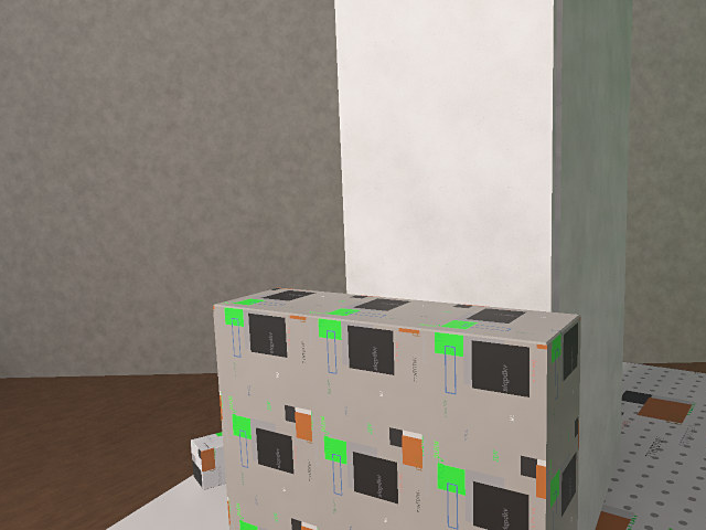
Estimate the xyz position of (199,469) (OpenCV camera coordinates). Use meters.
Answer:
(-0.172, 0.229, 0.702)

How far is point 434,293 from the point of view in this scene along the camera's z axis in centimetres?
43.2

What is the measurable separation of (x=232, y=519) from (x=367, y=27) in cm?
32.9

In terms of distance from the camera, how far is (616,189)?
606 millimetres

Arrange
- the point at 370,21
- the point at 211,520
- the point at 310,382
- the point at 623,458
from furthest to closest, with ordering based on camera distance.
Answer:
the point at 623,458, the point at 211,520, the point at 370,21, the point at 310,382

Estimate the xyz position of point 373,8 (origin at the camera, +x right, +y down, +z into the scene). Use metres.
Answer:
(0.014, -0.176, 0.425)

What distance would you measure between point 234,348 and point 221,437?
42.1cm

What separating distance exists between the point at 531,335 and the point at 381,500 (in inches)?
4.47

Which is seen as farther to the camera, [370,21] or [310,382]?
[370,21]

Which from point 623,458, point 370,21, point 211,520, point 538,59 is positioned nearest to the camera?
point 538,59

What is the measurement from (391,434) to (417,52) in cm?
25.5

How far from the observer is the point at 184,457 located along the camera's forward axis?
9.105 ft

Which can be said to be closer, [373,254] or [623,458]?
[373,254]

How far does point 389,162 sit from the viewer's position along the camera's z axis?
435mm

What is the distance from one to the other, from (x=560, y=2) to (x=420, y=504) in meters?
0.299

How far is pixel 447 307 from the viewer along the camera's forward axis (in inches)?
12.28

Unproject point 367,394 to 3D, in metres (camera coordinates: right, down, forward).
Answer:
(0.007, 0.062, 0.294)

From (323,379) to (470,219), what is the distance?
164mm

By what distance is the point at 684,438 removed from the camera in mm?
758

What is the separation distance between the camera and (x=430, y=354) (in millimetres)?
271

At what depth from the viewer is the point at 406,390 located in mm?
281

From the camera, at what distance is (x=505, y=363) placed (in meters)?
0.252
